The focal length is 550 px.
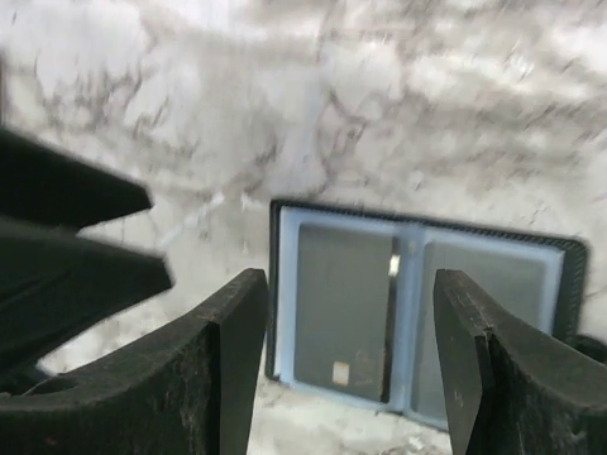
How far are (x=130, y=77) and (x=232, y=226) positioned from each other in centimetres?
11.1

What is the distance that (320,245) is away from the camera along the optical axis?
10.79 inches

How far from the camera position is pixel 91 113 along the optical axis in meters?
0.36

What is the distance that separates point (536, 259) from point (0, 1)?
0.38 m

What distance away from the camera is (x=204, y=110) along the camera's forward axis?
31.5cm

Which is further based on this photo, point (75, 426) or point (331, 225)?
point (331, 225)

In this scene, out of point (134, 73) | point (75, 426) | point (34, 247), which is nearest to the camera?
point (75, 426)

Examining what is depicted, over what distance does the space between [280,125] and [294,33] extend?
0.154 ft

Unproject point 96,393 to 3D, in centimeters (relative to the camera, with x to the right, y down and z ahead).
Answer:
(-2.5, 2.0, 7.1)

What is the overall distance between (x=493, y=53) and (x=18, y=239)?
192mm

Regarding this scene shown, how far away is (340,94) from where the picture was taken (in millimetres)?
268

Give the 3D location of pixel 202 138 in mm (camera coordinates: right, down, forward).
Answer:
(-55, -51, 319)

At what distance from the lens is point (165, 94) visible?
32.8 cm

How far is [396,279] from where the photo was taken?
10.08 inches

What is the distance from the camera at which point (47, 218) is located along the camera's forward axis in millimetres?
246

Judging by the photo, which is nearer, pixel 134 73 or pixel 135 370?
pixel 135 370

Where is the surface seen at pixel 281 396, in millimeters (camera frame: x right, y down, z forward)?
(-11, 96, 319)

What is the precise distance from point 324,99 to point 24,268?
15.3 centimetres

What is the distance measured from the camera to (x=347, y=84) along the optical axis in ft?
0.87

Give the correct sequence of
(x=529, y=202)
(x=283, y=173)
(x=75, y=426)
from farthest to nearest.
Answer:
(x=283, y=173), (x=529, y=202), (x=75, y=426)

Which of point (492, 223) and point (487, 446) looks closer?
point (487, 446)

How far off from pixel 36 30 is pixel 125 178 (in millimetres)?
193

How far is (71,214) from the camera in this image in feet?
0.81
